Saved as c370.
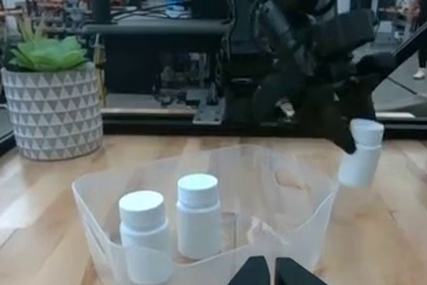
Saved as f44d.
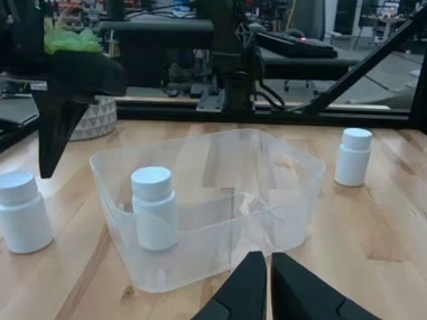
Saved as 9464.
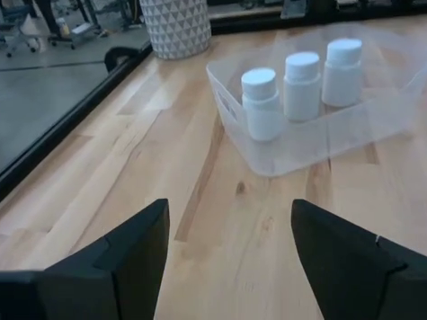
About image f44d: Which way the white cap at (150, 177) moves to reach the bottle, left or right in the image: left.
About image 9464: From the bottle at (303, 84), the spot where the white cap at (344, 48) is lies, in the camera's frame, 46 mm right, 40 mm up and 1 mm back.
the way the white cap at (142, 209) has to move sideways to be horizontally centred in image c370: right.
